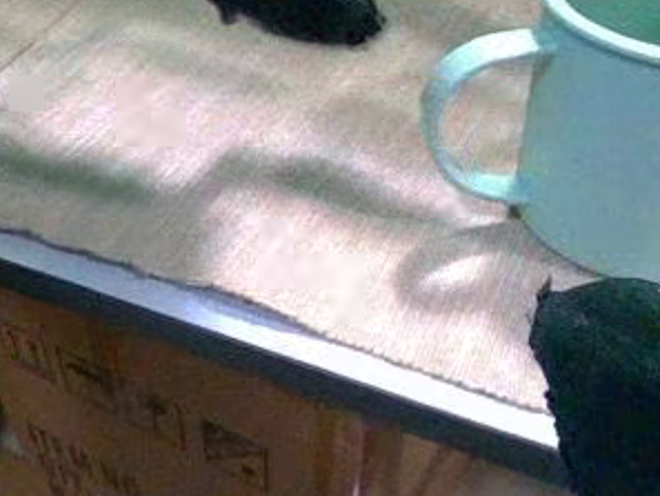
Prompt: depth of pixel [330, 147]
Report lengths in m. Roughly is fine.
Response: 0.34 meters

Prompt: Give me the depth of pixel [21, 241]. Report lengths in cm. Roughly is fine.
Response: 31 centimeters

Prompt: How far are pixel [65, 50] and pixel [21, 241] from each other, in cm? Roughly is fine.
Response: 13 centimeters

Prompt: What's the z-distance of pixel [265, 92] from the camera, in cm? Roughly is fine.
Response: 37 centimeters

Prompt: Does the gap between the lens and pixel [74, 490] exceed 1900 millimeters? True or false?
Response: false

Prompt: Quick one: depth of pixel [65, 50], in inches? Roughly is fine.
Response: 16 inches

